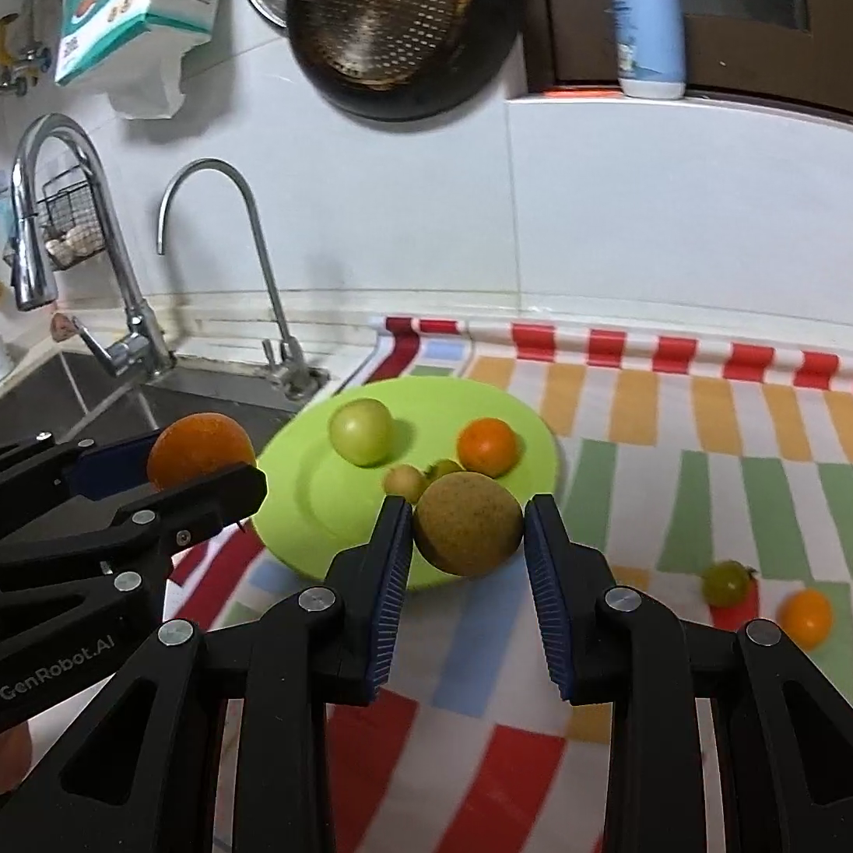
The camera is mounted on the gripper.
- Would it be correct to say the green fruit at column 726, row 584 sits farther from the lens than the yellowish fruit at column 467, row 524?
[A] yes [B] no
- [A] yes
- Is more or less of the green fruit at column 726, row 584 found on the photo's right half than on its left half?
[A] more [B] less
- [A] more
- Suppose you skip the yellowish fruit at column 467, row 524 except when it is nearer the camera than the green fruit at column 726, row 584. Do you skip the yellowish fruit at column 467, row 524?
[A] yes [B] no
- [B] no
- From the camera's view, can you rule out the yellowish fruit at column 467, row 524 being to the right of the green fruit at column 726, row 584?
[A] yes [B] no
- [A] yes
